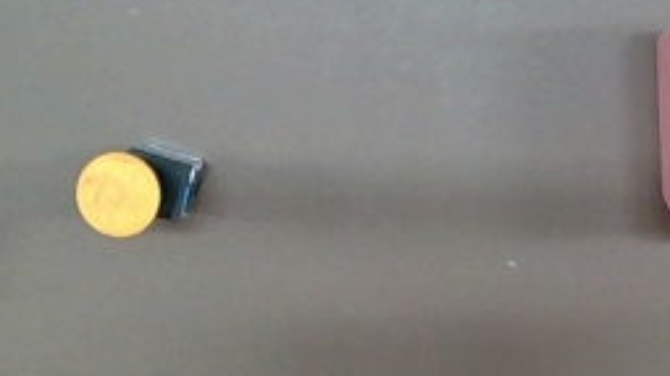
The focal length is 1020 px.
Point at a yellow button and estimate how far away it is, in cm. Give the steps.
Position in the image: (119, 198)
Opposite edges: (77, 194), (161, 194)
Size in pixels = 161 - 77 = 84 px
Actual size ≈ 3.9 cm
Distance = focal length · actual size / size in pixels = 1020 · 3.9 / 84 = 47.4 cm
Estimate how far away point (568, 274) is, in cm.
55.4
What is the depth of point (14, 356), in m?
0.554
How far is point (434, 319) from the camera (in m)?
0.556
